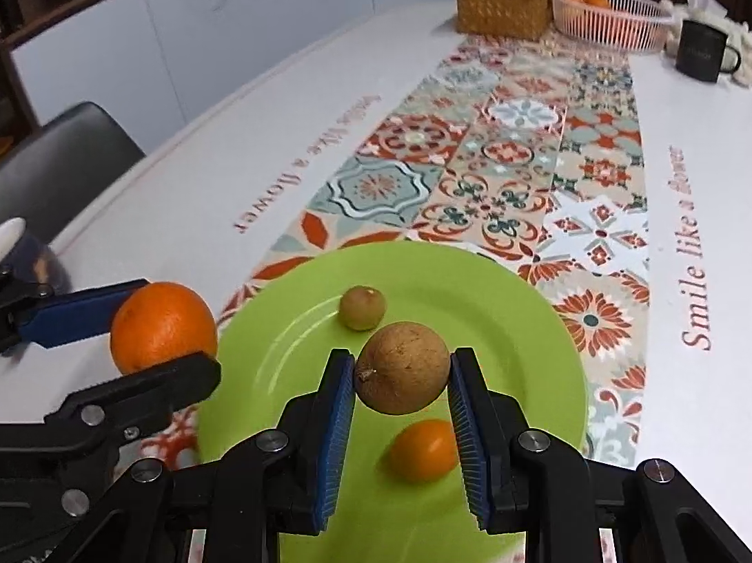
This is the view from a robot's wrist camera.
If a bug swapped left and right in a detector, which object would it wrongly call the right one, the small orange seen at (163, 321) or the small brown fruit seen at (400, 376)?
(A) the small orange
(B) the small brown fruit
A
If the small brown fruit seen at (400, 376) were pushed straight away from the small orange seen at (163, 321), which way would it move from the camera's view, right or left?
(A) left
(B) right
B
